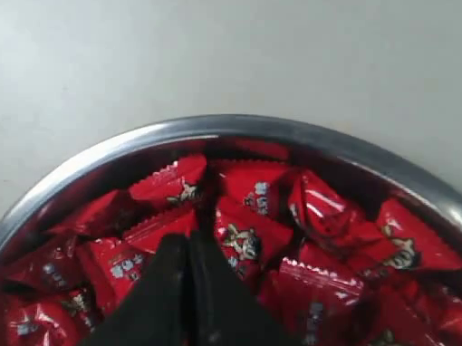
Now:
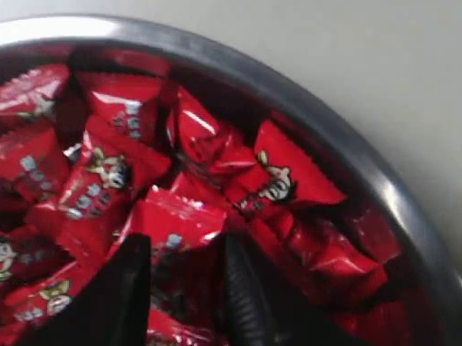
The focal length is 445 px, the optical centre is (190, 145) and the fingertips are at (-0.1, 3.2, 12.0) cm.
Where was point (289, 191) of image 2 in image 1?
[413, 260]
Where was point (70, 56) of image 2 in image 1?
[208, 148]
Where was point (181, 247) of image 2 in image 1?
[323, 314]
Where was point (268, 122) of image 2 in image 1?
[392, 200]
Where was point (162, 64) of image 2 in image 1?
[284, 150]
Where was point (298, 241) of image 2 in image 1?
[423, 304]
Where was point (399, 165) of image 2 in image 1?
out of view
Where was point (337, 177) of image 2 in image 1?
[459, 247]
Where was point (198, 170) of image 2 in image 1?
[328, 244]
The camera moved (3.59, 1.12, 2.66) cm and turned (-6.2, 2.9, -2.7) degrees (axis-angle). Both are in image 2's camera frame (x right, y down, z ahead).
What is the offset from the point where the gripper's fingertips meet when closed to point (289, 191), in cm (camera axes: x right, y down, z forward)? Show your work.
Same point in image 1: (413, 260)
Lens distortion: small
Without the rotation = (413, 260) rotated by (6.2, -2.9, 2.7) degrees = (377, 217)
Parallax in x = 377 - 289 = 88 px
Pixels from centre = 377 - 190 = 187 px
Depth = (focal length × move right - pixels from centre × move ahead) / parallax = (445 × 3.59 - 187 × 2.66) / 88 = (1597.55 - 497.42) / 88 = 1100.13 / 88 = 12.5 cm
Right of the camera = (x - centre x) × depth / focal length = (289 - 190) × 12.5 / 445 = 2.8 cm
Down from the camera = (y - centre y) × depth / focal length = (191 - 145) × 12.5 / 445 = 1.3 cm
Offset = (right, down, depth) - fingertips = (2.8, 1.3, 12.5) - (-0.1, 3.2, 12.0) = (2.9, -1.9, 0.5) cm
Is that point where the fingertips would close? maybe
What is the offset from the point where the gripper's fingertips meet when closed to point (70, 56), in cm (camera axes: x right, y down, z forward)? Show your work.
Same point in image 1: (208, 148)
Lens distortion: small
Without the rotation = (208, 148) rotated by (6.2, -2.9, 2.7) degrees = (186, 100)
Parallax in x = 186 - 70 = 116 px
Pixels from centre = 186 - 190 = -4 px
Depth = (focal length × move right - pixels from centre × move ahead) / parallax = (445 × 3.59 - (-4) × 2.66) / 116 = (1597.55 - (-10.64)) / 116 = 1608.19 / 116 = 13.9 cm
Right of the camera = (x - centre x) × depth / focal length = (70 - 190) × 13.9 / 445 = -3.7 cm
Down from the camera = (y - centre y) × depth / focal length = (56 - 145) × 13.9 / 445 = -2.8 cm
Offset = (right, down, depth) - fingertips = (-3.7, -2.8, 13.9) - (-0.1, 3.2, 12.0) = (-3.6, -6.0, 1.9) cm
Is that point where the fingertips would close? no
